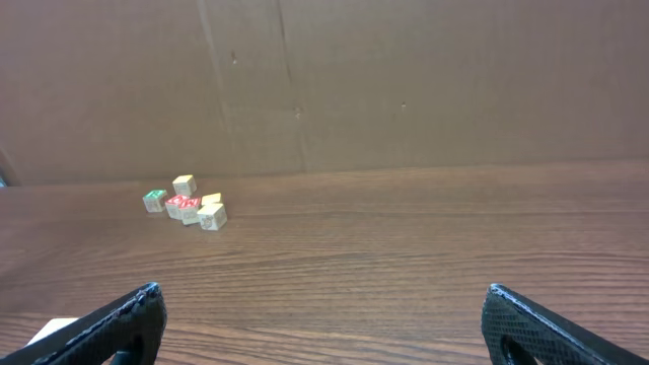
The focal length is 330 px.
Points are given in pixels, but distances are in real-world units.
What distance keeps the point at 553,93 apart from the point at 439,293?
1.304 feet

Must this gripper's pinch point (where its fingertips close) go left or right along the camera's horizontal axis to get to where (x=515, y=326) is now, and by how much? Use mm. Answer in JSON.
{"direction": "right", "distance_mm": 47}

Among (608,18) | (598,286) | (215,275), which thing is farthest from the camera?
(608,18)

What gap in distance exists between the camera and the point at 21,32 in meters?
0.654

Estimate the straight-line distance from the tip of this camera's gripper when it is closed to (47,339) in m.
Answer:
0.062

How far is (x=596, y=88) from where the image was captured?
50.3 cm

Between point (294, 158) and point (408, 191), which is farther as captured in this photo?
point (294, 158)

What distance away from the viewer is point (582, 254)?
1.163 feet

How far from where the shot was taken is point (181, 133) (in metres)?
0.679

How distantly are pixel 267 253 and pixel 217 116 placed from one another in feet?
1.099

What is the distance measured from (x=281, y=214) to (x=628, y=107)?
1.856 feet

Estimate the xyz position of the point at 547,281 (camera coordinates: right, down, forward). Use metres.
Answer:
(0.228, 0.101, 0.329)

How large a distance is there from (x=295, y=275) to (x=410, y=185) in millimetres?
265

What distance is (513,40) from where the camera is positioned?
0.493 m

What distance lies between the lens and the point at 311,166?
0.651 meters

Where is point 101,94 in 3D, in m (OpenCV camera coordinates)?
(-0.457, -0.180, 0.678)

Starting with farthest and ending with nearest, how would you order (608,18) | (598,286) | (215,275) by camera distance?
(608,18), (215,275), (598,286)

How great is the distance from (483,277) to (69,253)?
1.877ft

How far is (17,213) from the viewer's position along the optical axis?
0.661m

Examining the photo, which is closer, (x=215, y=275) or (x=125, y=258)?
(x=215, y=275)

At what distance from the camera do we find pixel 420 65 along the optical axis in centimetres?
53.4

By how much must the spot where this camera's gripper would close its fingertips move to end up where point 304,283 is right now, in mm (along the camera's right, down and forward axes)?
(-19, 81, 278)

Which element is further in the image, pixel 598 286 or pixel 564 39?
pixel 564 39

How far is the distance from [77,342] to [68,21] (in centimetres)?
78.5

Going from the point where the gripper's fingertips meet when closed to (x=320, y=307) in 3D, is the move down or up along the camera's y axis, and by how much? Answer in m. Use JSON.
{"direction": "down", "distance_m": 0.095}

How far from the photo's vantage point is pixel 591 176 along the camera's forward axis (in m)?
0.500

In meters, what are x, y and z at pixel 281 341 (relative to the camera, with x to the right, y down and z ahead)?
(-0.038, 0.150, 0.306)
